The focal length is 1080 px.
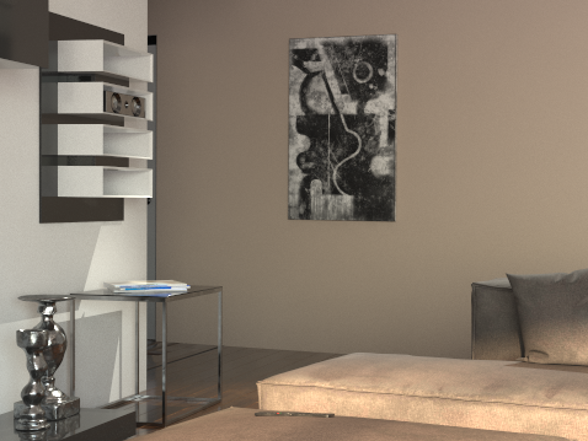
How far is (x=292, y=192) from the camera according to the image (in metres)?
7.09

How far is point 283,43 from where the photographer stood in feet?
23.4

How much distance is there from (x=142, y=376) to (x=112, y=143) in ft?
3.99

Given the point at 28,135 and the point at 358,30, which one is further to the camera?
the point at 358,30

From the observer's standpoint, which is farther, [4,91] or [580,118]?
[580,118]

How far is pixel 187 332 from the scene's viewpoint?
7.53 m

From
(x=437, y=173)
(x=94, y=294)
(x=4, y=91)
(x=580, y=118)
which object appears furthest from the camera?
(x=437, y=173)

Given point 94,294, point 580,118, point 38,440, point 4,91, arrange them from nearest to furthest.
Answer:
1. point 38,440
2. point 4,91
3. point 94,294
4. point 580,118

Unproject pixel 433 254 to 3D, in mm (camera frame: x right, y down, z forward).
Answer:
(860, 213, 6644)

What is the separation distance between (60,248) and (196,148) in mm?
2593

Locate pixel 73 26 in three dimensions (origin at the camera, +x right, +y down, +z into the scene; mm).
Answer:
(-959, -860, 5029)

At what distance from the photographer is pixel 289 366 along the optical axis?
21.2 feet

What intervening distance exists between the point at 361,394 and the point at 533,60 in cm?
343

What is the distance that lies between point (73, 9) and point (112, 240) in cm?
110

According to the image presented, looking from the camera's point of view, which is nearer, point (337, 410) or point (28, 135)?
point (337, 410)

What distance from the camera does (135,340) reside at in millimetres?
5498

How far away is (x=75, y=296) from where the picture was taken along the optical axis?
14.9 ft

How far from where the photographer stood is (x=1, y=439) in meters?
4.11

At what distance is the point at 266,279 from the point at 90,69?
2.66 meters

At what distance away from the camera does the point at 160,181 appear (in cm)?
762

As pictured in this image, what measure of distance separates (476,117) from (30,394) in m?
3.31

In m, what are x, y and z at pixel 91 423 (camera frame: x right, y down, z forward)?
(-0.77, 0.79, 4.37)

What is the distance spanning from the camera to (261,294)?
7.24 meters
